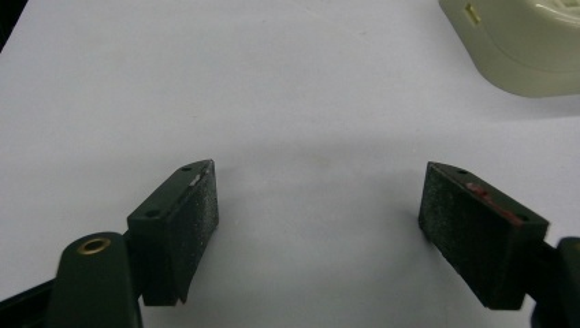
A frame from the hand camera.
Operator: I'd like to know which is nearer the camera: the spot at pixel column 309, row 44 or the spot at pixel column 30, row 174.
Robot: spot at pixel column 30, row 174
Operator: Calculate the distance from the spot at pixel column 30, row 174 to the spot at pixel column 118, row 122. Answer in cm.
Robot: 3.6
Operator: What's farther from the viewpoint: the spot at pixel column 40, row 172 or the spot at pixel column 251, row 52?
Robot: spot at pixel column 251, row 52
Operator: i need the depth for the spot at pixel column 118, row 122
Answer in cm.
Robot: 12.5
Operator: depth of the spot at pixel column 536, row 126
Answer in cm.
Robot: 12.3
